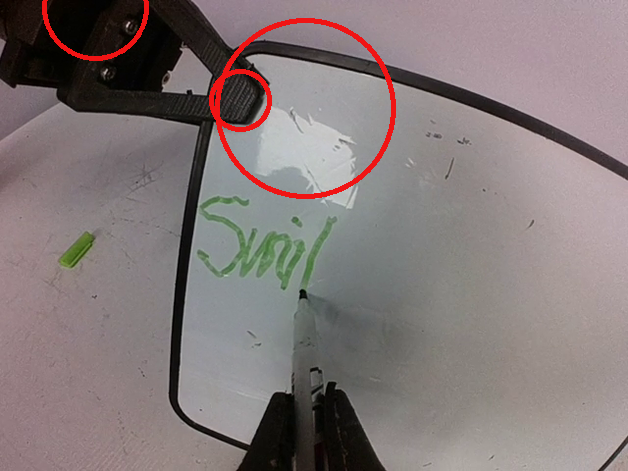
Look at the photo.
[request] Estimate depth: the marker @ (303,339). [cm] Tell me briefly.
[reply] The depth at the marker @ (303,339) is 11.4 cm.
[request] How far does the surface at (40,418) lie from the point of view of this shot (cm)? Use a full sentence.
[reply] The distance between the lens and the surface at (40,418) is 17.6 cm.
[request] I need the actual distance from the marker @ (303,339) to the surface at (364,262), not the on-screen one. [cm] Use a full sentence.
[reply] Going straight from the marker @ (303,339) to the surface at (364,262) covers 3.7 cm.
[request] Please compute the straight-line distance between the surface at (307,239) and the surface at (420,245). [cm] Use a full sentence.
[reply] Measured point to point, the surface at (307,239) and the surface at (420,245) are 4.3 cm apart.
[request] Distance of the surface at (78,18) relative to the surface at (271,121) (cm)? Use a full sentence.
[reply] From the surface at (271,121) to the surface at (78,18) it is 9.4 cm.
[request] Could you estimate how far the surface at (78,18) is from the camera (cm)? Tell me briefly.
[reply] The depth of the surface at (78,18) is 9.4 cm.
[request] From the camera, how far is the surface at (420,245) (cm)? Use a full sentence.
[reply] The camera is separated from the surface at (420,245) by 12.1 cm.
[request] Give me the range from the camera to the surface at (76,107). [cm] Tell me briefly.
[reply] The depth of the surface at (76,107) is 11.0 cm.
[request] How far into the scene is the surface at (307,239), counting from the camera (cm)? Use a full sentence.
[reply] From the viewpoint of this photo, the surface at (307,239) is 12.8 cm away.
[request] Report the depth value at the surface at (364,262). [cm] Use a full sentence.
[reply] The z-distance from the camera to the surface at (364,262) is 12.7 cm.
